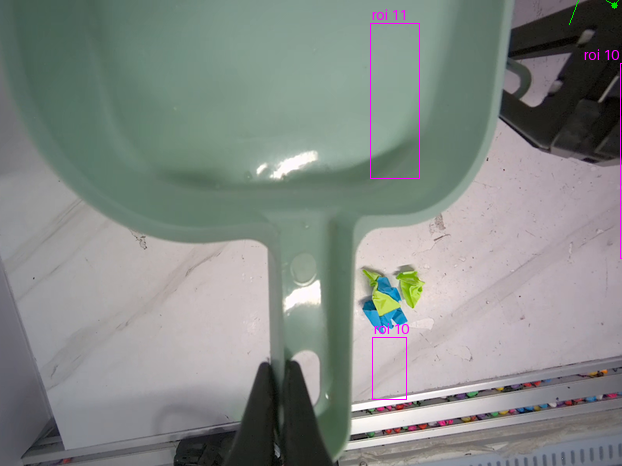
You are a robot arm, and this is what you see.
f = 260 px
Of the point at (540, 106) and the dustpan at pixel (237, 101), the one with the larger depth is the point at (540, 106).
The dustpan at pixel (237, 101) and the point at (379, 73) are 5.5 centimetres apart.
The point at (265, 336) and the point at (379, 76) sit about 28.4 centimetres from each other.
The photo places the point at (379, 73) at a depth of 10.4 centimetres.
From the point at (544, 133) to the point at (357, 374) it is 28.1 centimetres.
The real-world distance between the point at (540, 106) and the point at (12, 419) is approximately 61.2 centimetres.
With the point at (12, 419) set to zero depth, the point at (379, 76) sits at -19.8 centimetres.
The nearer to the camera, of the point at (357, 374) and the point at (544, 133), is the point at (544, 133).
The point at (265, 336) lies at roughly 31.3 centimetres from the camera.
